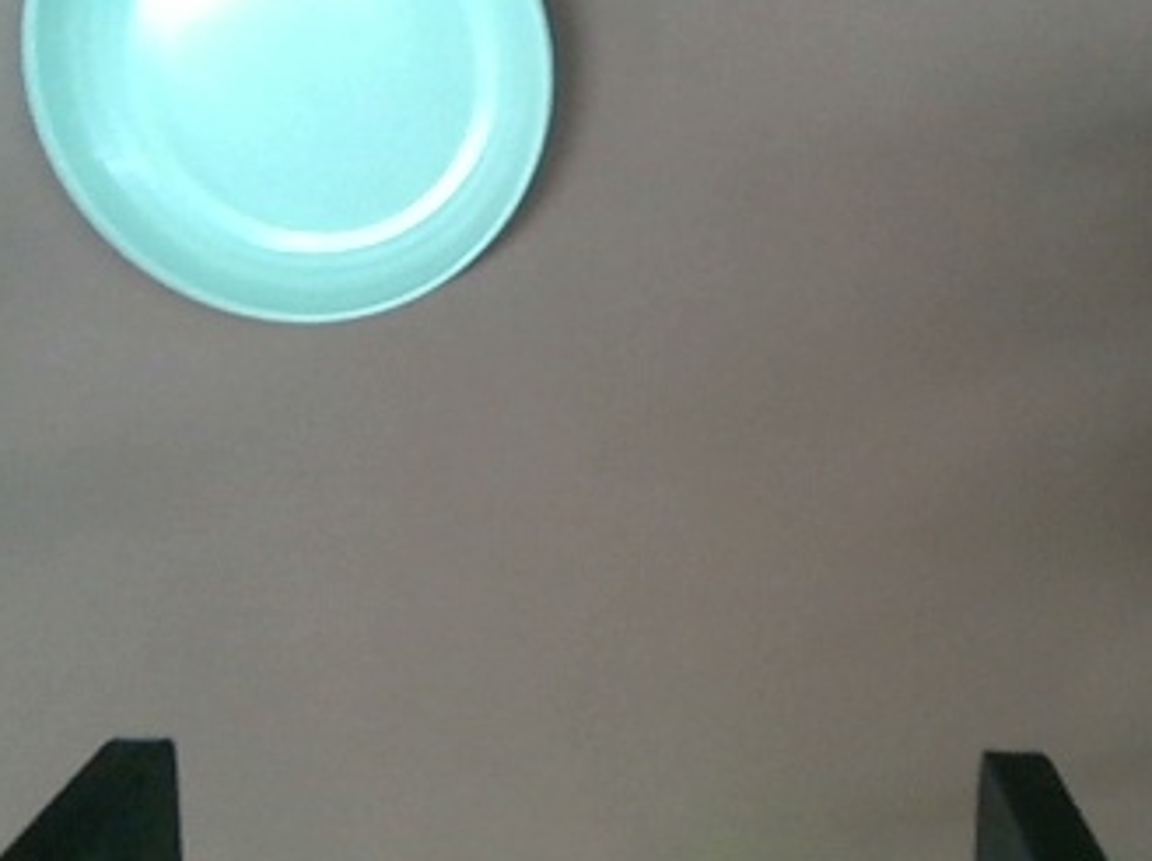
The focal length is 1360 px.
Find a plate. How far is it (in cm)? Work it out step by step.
Location: (285, 19)
Edge pixels: (26, 59), (551, 59)
Size in the image = 551 - 26 = 525 px
True size ≈ 19.9 cm
Distance from the camera = focal length · true size / size in the image = 1360 · 19.9 / 525 = 51.6 cm
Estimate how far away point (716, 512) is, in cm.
60.7
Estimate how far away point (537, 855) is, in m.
0.665
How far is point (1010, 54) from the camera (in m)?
0.544
